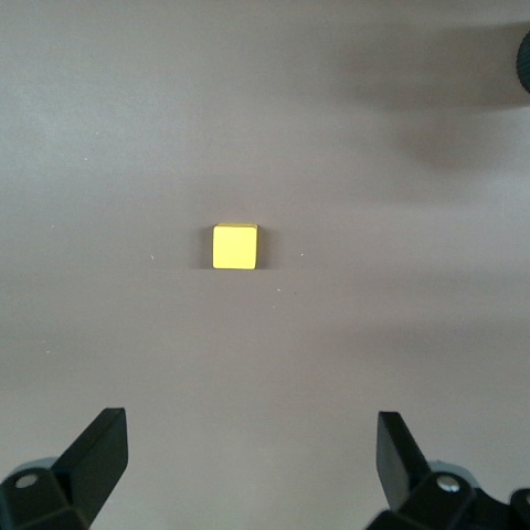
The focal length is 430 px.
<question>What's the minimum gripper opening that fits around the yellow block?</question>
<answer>50 mm.</answer>
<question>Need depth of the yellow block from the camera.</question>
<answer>501 mm.</answer>
